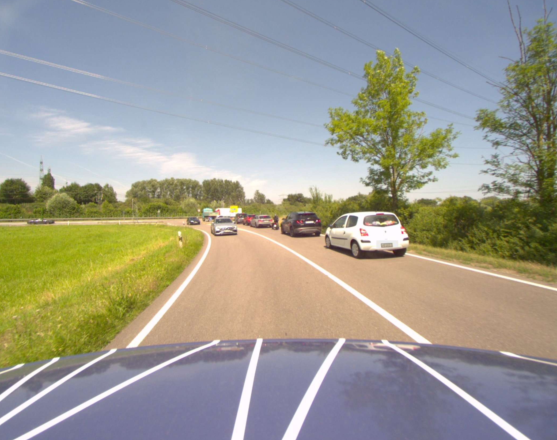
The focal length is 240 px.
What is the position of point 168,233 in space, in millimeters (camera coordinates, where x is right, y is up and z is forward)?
(-13242, -1558, 28065)

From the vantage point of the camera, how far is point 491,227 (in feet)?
29.3

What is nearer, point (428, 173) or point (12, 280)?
point (12, 280)

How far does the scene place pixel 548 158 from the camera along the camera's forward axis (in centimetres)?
781

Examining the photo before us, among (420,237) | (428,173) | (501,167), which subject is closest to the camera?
(501,167)

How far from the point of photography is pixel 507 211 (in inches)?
391

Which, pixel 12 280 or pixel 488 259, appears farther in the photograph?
pixel 12 280

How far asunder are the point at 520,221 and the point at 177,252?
1228 centimetres

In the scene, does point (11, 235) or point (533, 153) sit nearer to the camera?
point (533, 153)

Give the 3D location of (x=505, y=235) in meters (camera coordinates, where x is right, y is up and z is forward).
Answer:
(7.03, -0.47, 8.22)

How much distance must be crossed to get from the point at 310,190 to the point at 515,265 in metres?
20.6

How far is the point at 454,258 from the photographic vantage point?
7.94 meters

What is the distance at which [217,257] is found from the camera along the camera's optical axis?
9.81m

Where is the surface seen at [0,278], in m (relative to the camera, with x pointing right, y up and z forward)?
(-11.36, -2.39, 9.07)

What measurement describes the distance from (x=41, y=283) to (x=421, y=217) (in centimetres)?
1721

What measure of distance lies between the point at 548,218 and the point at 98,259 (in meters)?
19.4

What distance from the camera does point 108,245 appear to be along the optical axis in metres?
18.0

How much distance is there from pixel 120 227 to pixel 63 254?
3007cm

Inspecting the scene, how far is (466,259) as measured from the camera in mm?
7734

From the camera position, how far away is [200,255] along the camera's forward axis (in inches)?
417

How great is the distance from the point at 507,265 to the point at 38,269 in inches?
714

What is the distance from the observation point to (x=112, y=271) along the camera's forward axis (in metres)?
8.97

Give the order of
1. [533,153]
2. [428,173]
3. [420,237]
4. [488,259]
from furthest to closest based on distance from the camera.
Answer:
1. [428,173]
2. [420,237]
3. [488,259]
4. [533,153]
